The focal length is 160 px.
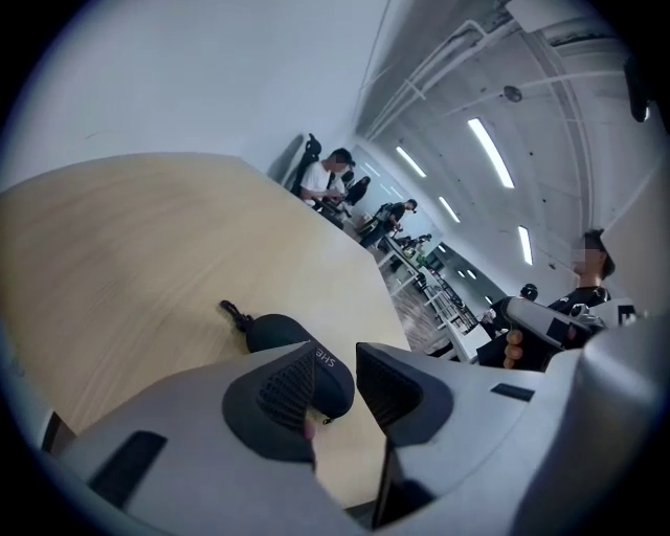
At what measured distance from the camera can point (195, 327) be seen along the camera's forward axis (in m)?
0.145

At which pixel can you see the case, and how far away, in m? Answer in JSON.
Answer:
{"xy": [263, 329], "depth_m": 0.163}

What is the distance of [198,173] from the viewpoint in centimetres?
35.2

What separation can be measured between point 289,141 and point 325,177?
49.7 cm

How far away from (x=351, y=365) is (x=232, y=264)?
0.929 ft

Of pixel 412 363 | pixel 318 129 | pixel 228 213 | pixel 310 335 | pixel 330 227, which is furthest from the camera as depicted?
pixel 318 129

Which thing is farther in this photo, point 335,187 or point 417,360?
point 335,187

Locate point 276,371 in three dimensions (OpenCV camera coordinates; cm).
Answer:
(-3.0, 5.5, 7.0)

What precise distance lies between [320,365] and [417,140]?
5.991 m

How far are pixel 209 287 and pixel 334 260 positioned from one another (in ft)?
1.360

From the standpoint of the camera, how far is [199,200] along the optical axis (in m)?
0.290

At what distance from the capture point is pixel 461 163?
10.509 ft

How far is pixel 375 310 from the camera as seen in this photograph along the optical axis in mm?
488

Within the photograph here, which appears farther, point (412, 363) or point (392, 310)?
point (392, 310)

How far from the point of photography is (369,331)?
1.261 feet

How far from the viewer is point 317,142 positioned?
1373 millimetres

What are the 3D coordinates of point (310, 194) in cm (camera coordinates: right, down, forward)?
(-24.1, -68.3, 142.2)

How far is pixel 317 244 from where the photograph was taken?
1.852 feet
